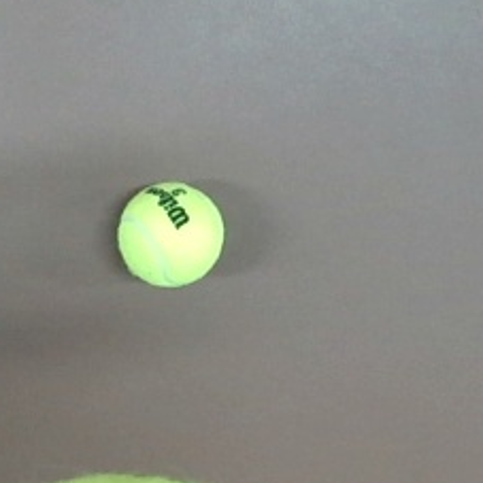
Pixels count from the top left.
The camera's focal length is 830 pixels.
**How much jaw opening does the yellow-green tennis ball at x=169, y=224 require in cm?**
6.7 centimeters

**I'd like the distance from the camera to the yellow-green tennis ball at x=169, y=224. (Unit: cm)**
50.9 centimeters

